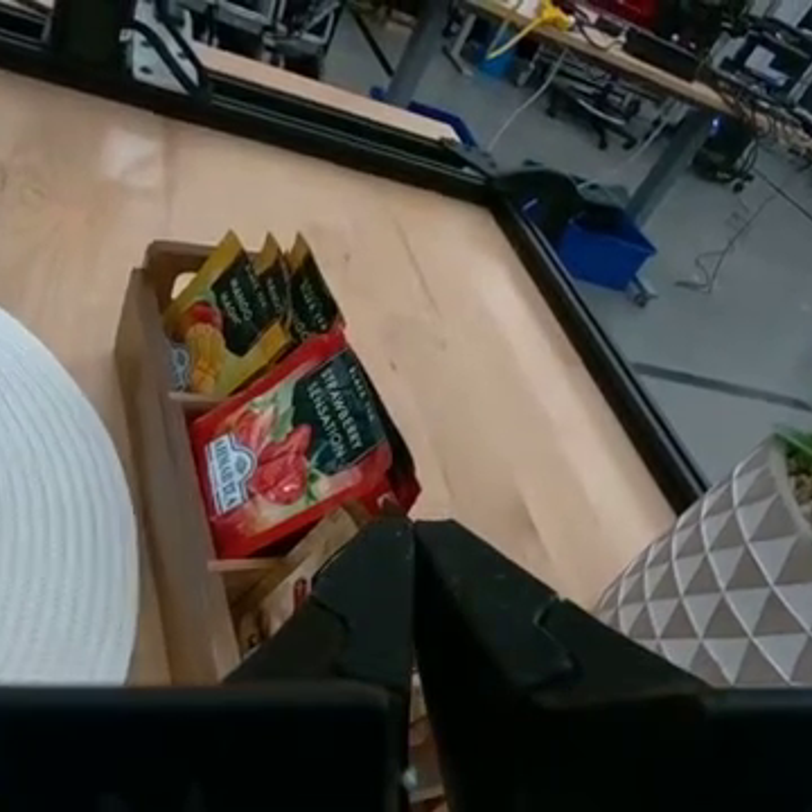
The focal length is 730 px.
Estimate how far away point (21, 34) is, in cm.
51.5
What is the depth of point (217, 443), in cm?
26.3
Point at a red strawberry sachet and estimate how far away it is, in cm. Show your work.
Location: (301, 452)
Opposite edges: (199, 476), (387, 414)
Span in the image = √((387 - 199)² + (476 - 414)²) = 198 px
Real span ≈ 7.0 cm
Depth = focal length · real span / span in the image = 730 · 7.0 / 198 = 25.8 cm
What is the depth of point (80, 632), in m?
0.246
